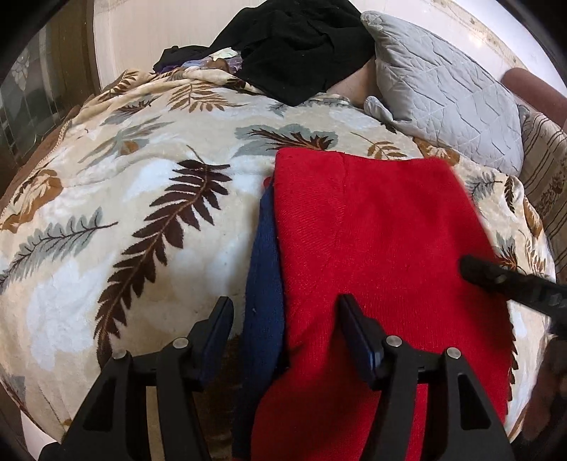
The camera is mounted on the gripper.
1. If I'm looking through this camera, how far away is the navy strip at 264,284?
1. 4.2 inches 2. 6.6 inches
1. 4.2 inches
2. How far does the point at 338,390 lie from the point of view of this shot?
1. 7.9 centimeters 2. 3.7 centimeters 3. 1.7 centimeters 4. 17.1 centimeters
1. 7.9 centimeters
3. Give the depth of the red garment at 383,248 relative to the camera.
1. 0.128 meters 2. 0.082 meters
1. 0.128 meters
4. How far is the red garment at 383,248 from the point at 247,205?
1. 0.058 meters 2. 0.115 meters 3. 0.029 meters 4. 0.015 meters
2. 0.115 meters
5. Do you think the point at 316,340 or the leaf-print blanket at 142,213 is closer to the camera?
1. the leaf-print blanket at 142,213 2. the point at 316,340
2. the point at 316,340
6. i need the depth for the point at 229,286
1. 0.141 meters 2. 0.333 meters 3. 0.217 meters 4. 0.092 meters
1. 0.141 meters
